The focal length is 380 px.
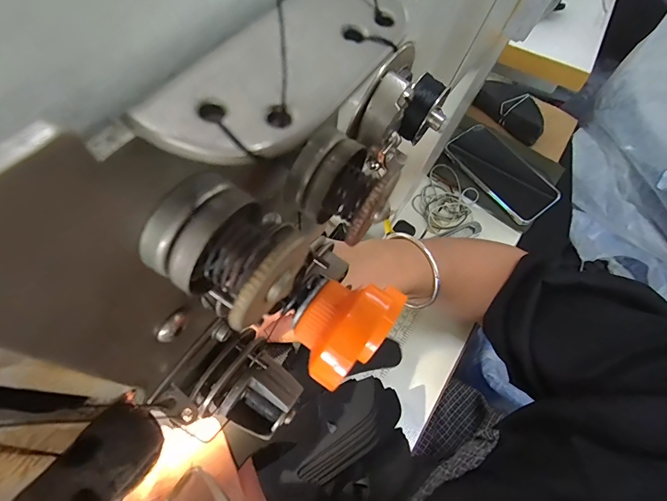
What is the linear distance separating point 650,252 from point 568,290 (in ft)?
1.779

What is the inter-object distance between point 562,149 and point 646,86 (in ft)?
0.836

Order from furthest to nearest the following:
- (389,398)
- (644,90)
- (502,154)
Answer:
(644,90), (502,154), (389,398)

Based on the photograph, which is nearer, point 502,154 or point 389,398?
point 389,398

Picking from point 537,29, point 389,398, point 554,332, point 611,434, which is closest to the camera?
point 611,434

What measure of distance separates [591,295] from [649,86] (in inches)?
24.69

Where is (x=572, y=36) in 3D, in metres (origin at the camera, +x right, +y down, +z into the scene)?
(0.512, -0.454, 0.766)

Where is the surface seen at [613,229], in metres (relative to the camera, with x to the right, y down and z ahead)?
(0.554, -0.042, 0.702)

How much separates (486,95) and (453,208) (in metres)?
0.205

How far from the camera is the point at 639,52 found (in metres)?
0.685

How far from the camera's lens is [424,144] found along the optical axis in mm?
327

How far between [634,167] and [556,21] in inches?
13.88

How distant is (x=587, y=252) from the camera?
0.713 meters

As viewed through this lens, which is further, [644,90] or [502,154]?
[644,90]

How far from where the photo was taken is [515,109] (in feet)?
1.824

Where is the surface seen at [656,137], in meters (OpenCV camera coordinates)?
(0.585, -0.203, 0.635)

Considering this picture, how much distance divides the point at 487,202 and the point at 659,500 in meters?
0.387

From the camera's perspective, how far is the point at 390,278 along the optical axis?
265mm

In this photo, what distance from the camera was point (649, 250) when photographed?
0.668m

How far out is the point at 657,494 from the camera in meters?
0.183

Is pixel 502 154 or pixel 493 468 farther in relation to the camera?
pixel 502 154

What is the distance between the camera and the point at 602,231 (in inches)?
27.92

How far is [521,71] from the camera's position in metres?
0.731
